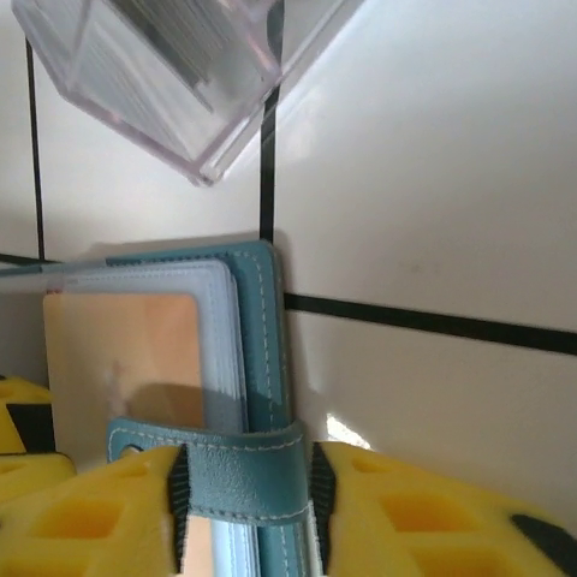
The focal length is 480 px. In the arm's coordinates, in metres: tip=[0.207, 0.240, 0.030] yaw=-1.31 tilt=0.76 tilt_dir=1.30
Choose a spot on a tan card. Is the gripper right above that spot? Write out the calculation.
Tan card: pixel (124, 351)
Going straight down, the gripper lands at: (274, 454)
Offset right in the picture ≈ -0.045 m
Offset up in the picture ≈ 0.016 m
Picture right, in the arm's axes = (cos(yaw), sin(yaw)) = (cos(-1.31), sin(-1.31)) = (0.258, -0.966)
Picture up, in the arm's axes = (-sin(yaw), cos(yaw)) = (0.966, 0.258)
Move = offset right × picture right + offset up × picture up = -0.045 × (0.258, -0.966) + 0.016 × (0.966, 0.258) = (0.004, 0.048) m
Target = tip + move = (0.207, 0.240) + (0.004, 0.048) = (0.211, 0.288) m
Distance to move = √(0.004² + 0.048²) = 0.048 m
Lined up (within 0.02 m)? 0.048 ≥ 0.02, so no
